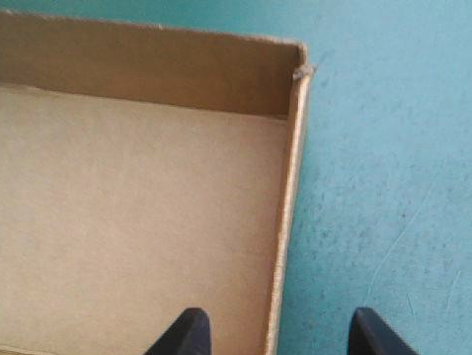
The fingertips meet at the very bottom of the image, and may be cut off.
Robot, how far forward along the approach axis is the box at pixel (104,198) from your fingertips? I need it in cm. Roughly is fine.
Roughly 20 cm.
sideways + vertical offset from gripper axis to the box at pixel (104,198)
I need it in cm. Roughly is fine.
Left by 11 cm, then down by 3 cm.
